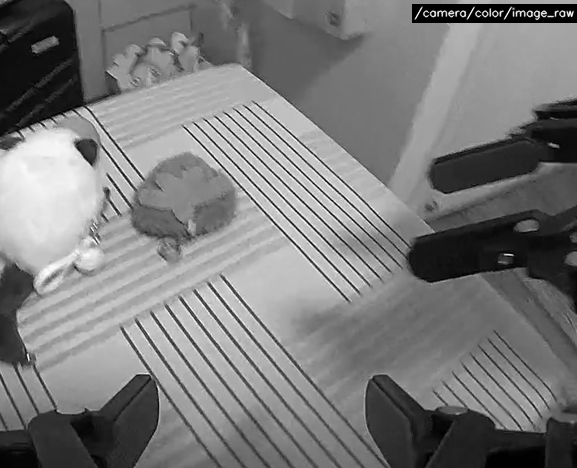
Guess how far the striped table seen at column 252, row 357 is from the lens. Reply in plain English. About 29.2 cm from the camera.
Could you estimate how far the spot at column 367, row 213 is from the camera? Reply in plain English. The depth is 38.4 cm.
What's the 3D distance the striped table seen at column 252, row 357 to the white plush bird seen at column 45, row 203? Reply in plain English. ~14.5 cm
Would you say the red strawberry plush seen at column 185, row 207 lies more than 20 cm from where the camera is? yes
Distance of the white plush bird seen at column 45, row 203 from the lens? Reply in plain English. 26.6 cm, roughly.
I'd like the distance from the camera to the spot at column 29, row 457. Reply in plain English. About 8.7 cm.
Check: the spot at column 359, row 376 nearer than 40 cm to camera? yes
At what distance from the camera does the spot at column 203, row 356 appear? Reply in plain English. 28.7 cm from the camera.
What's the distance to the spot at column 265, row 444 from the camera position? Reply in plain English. Around 26.0 cm.
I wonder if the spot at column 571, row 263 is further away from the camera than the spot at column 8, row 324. no
